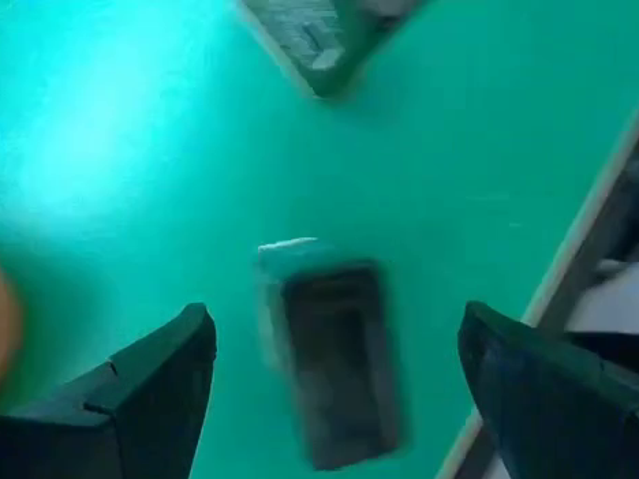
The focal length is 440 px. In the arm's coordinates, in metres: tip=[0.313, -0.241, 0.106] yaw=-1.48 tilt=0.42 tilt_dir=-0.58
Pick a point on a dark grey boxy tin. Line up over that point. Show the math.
Dark grey boxy tin: at (331, 358)
Going straight down, the gripper lands at: (324, 320)
Error right in the image ~ 0.002 m
Error up in the image ~ -0.010 m
Image right, in the arm's axes = (cos(yaw), sin(yaw)) = (cos(-1.48), sin(-1.48)) = (0.091, -0.996)
Image up, in the arm's axes = (-sin(yaw), cos(yaw)) = (0.996, 0.091)
Move = error right * image right + error up * image up = 0.002 * (0.091, -0.996) + (-0.010) * (0.996, 0.091) = (-0.010, -0.003) m
Target = tip + move = (0.313, -0.241) + (-0.010, -0.003) = (0.303, -0.244) m
Length of the move = sqrt((-0.010)**2 + (-0.003)**2) = 0.010 m
Already lined up (within 0.02 m)? 0.010 < 0.02, so yes
